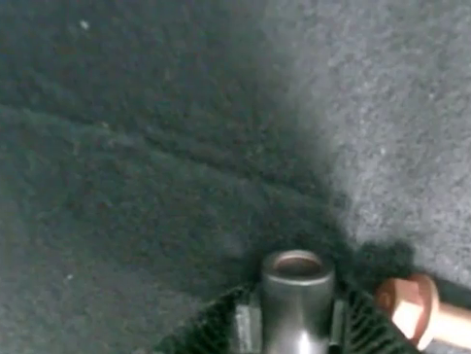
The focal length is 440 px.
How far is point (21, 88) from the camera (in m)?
0.115
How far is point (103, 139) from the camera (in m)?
0.121
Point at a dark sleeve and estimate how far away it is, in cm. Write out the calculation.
Position in the image: (296, 326)
Edges: (261, 323), (332, 321)
Apparent size = √((332 - 261)² + (323 - 321)²) = 71 px
Real size ≈ 2.0 cm
Depth = focal length × real size / apparent size = 440 × 2.0 / 71 = 12.4 cm
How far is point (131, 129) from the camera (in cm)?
11.9
